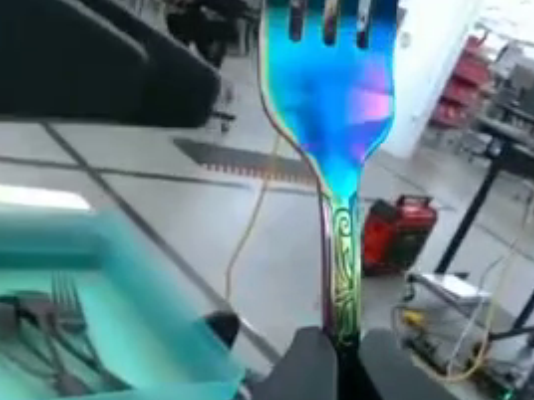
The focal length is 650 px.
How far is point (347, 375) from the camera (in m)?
0.10
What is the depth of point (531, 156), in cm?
305.7
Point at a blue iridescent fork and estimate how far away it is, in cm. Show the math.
Position in the image: (323, 56)
Edge pixels: (265, 106), (390, 122)
Apparent span = sqrt((390 - 265)^2 + (122 - 106)^2) = 126 px
Actual span: about 2.2 cm
Depth = focal length * actual span / apparent span = 650 * 2.2 / 126 = 11.3 cm
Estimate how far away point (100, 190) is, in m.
3.22
